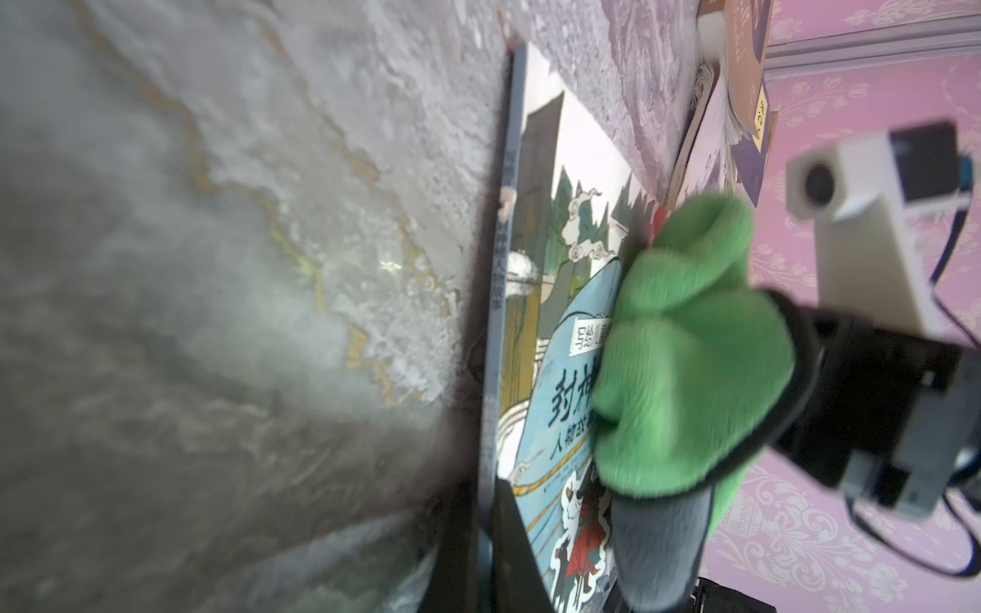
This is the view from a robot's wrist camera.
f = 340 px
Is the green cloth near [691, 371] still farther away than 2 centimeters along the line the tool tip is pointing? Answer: Yes
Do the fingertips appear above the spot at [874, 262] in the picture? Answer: No
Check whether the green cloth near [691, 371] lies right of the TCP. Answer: Yes
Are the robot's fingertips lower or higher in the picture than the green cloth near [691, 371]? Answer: Lower
